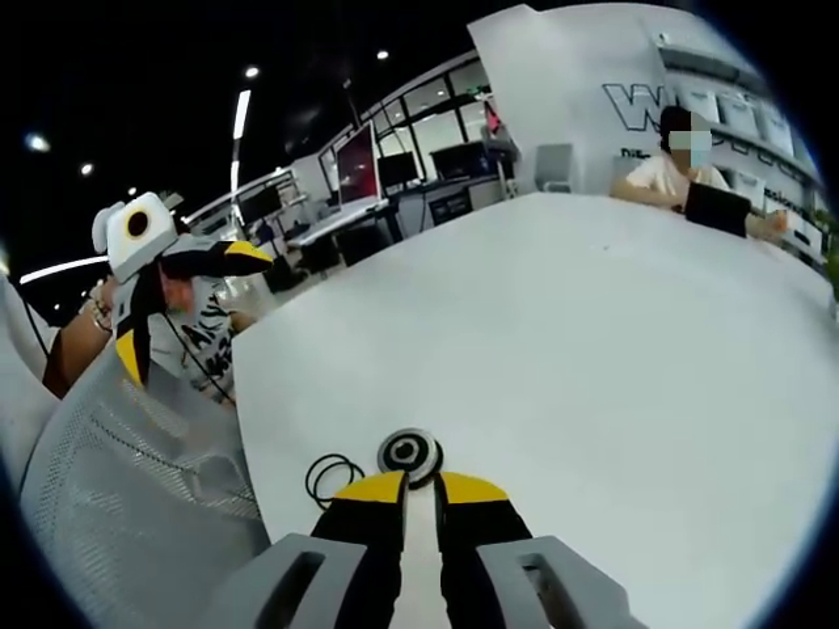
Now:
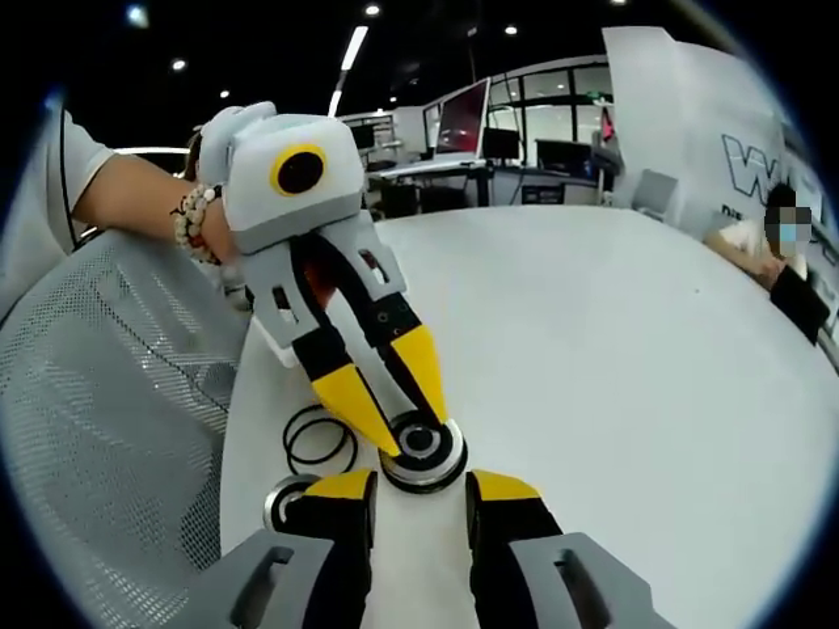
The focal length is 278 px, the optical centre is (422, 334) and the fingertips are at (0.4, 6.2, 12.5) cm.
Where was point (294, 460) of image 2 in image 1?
[322, 501]
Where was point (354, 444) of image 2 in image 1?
[361, 473]
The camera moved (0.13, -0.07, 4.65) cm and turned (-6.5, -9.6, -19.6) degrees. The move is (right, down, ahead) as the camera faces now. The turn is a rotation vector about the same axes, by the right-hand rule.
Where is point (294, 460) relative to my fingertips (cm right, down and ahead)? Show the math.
Match in image 1: (322, 501)
Lens distortion: too large to triangulate
Depth by eye: about 13.8 cm
Right of the camera: about -7.5 cm
Down from the camera: about 7.4 cm
From the fingertips = (right, down, depth) - fingertips = (-7.5, 7.4, 13.8) - (0.4, 6.2, 12.5) = (-7.9, 1.2, 1.3) cm
Between the fingers? no
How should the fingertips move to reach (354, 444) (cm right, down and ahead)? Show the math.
Match in image 1: (361, 473)
Lens distortion: too large to triangulate
Depth by eye: about 14.6 cm
Right of the camera: about -3.9 cm
Down from the camera: about 6.3 cm
From the fingertips = (right, down, depth) - fingertips = (-3.9, 6.3, 14.6) - (0.4, 6.2, 12.5) = (-4.3, 0.1, 2.1) cm
Between the fingers? no
